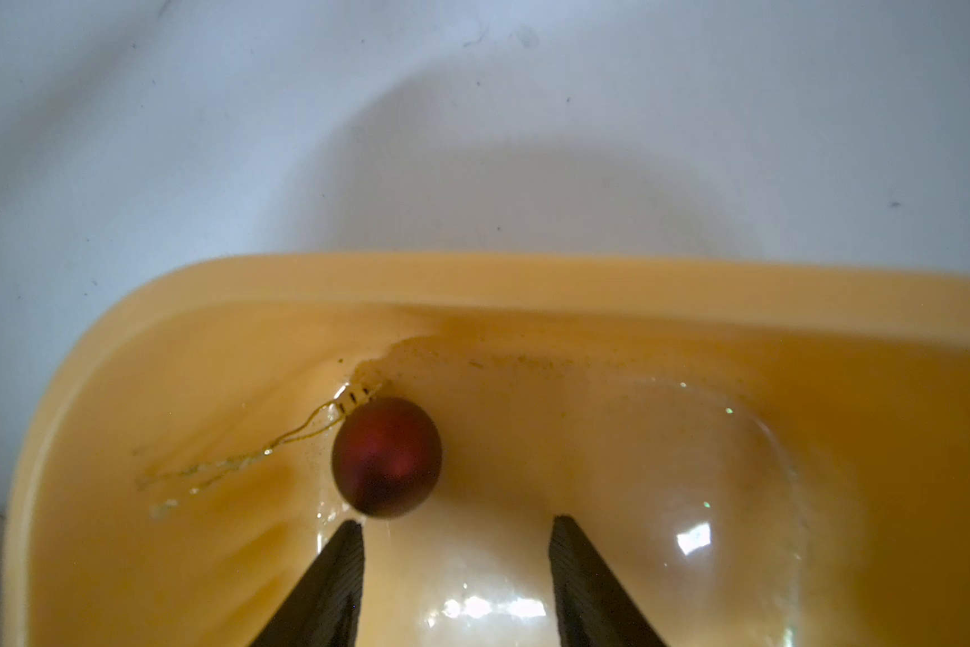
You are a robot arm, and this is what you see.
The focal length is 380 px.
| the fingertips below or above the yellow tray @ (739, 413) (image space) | below |
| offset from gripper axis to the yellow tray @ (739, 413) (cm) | right 6.9 and up 3.1 |
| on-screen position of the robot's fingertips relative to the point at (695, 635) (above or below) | above |
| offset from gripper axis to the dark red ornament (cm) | left 1.7 and up 1.8 |
